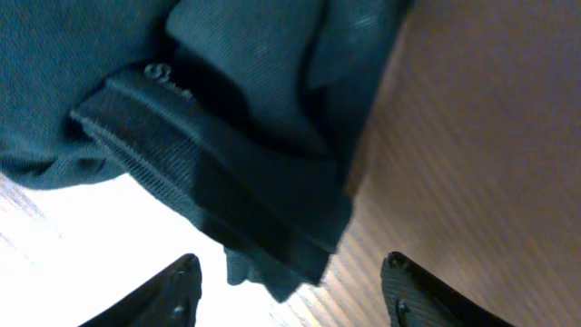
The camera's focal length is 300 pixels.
What's the horizontal offset of the black fabric at x=224, y=112 from the tool tip in this view? No need to be exact.
Answer:
About 2 centimeters to the left, I think.
Along the gripper's pointing direction, would the black fabric at x=224, y=112 lie beyond a 4.6 centimeters advance? True or false?
Answer:
False
